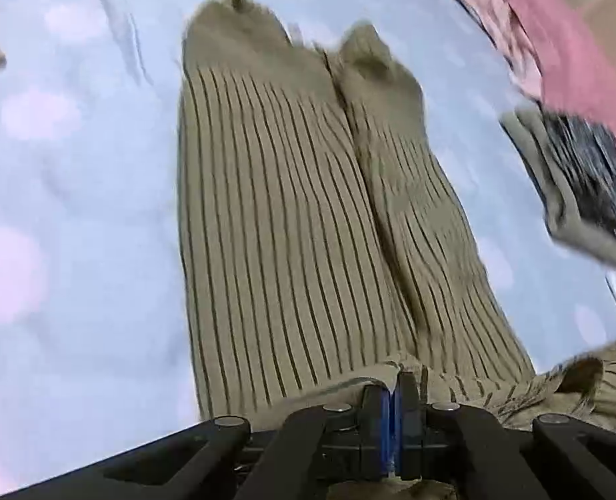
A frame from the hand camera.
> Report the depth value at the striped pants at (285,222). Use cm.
Looks like 37.7 cm.
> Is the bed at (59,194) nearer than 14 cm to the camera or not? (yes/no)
no
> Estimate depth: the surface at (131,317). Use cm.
The surface at (131,317) sits about 29.2 cm away.
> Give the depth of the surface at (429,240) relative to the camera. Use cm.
About 43.8 cm from the camera.
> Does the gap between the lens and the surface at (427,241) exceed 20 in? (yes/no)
no
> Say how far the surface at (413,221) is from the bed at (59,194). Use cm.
Best guess: 29.9 cm.
